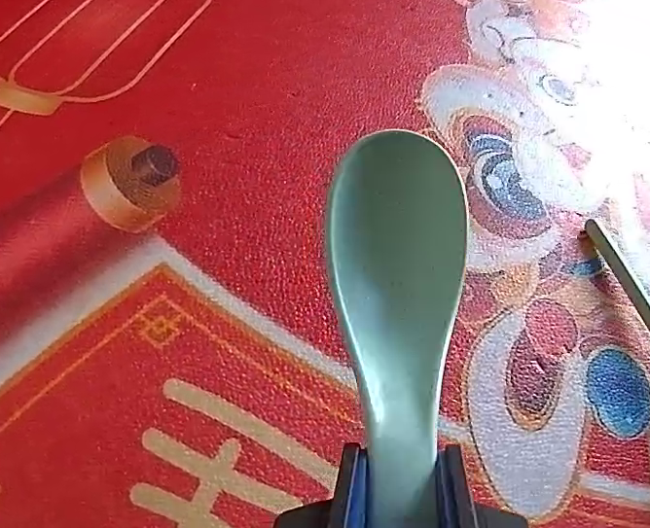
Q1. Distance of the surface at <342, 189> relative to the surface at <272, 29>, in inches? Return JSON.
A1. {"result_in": 7.2}

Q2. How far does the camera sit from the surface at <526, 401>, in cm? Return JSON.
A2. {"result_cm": 19.9}

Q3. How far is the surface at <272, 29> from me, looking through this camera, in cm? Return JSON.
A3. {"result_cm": 29.9}

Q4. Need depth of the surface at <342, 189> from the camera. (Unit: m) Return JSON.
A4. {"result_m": 0.152}

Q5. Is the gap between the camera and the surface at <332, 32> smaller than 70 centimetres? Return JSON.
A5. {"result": true}

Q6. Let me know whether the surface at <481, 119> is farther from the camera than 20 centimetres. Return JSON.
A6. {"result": true}

